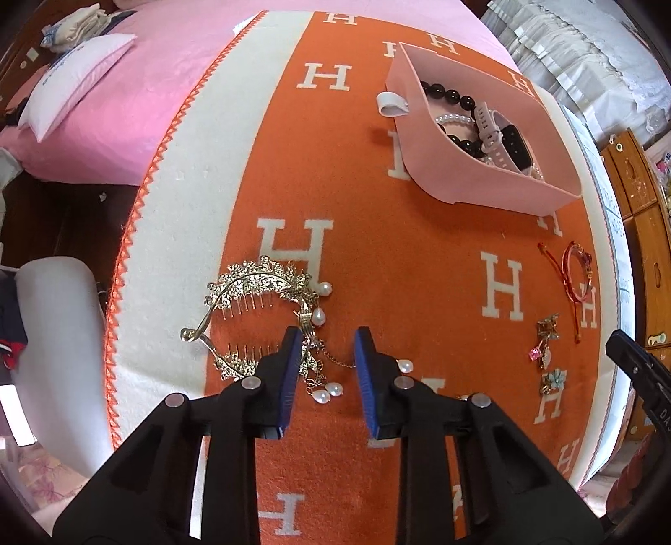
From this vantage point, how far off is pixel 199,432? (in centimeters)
6.1cm

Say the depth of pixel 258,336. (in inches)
5.3in

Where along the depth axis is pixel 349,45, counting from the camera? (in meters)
0.212m

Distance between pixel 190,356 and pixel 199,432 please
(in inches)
3.0in

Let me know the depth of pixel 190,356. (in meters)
0.126m

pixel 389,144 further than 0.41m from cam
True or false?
false

